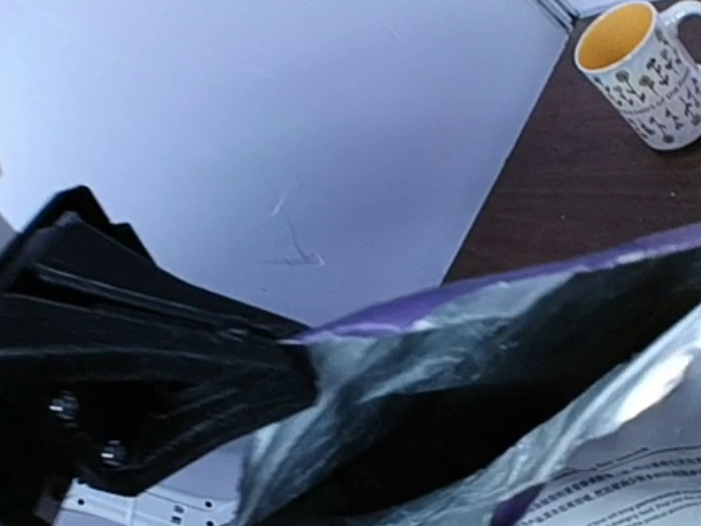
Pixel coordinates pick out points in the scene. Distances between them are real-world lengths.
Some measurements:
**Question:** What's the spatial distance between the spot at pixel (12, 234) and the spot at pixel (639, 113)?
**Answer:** About 462 millimetres

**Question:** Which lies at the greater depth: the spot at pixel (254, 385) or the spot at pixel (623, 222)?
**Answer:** The spot at pixel (623, 222)

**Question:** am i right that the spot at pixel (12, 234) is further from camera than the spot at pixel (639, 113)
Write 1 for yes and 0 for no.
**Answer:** 0

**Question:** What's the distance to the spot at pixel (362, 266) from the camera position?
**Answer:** About 689 millimetres

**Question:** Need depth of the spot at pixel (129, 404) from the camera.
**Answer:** About 130 millimetres

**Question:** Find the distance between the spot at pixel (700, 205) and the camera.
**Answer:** About 390 millimetres

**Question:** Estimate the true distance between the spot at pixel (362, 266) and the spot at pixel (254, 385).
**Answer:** About 580 millimetres

